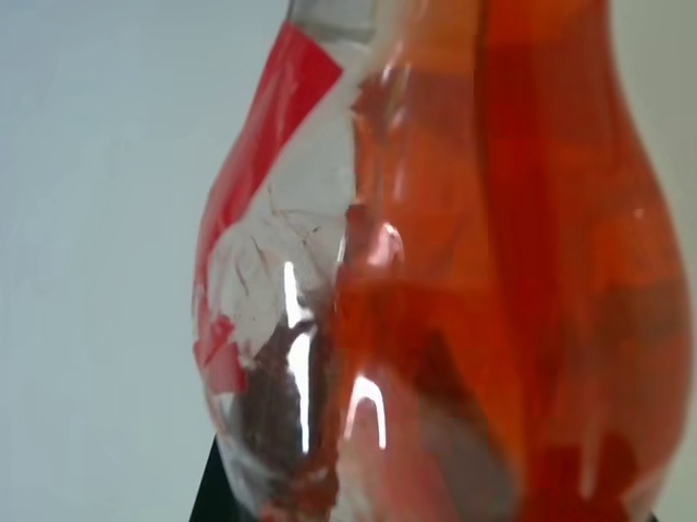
**Distance of the spot at pixel [313, 469] from the lens, in inches? Digits only.**
2.6

**In this picture, how far from the camera is the spot at pixel [454, 429], in inches? Digits only.**
3.3

**I'm trying to figure out if the spot at pixel [86, 427] or the spot at pixel [447, 484] is closer to the camera. Which?**
spot at pixel [447, 484]

